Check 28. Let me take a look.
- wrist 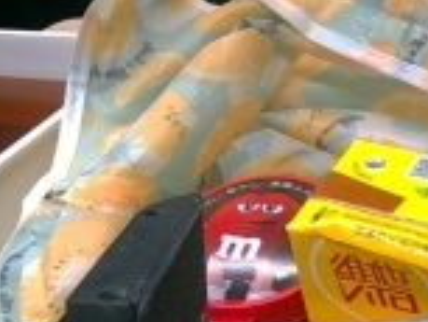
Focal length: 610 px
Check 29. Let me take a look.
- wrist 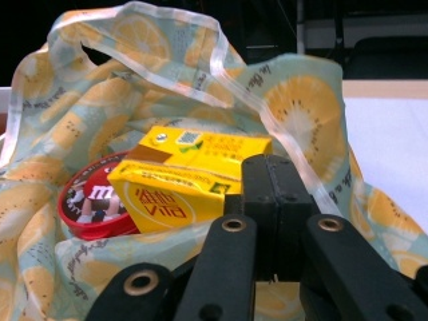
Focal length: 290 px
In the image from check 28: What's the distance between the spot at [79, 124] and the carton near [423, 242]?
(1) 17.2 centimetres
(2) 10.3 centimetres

1

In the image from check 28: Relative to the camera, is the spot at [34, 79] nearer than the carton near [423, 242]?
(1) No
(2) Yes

1

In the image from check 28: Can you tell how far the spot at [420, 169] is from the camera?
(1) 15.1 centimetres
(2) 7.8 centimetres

1

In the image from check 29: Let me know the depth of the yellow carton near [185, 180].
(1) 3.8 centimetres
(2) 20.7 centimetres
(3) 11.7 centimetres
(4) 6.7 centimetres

3

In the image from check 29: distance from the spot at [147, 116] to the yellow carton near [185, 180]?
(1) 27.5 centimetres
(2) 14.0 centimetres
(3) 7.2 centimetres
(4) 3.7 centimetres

2

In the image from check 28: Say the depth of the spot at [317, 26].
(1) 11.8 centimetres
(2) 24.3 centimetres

2

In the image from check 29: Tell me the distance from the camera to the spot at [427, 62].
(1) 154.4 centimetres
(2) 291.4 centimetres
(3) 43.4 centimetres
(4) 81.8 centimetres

4

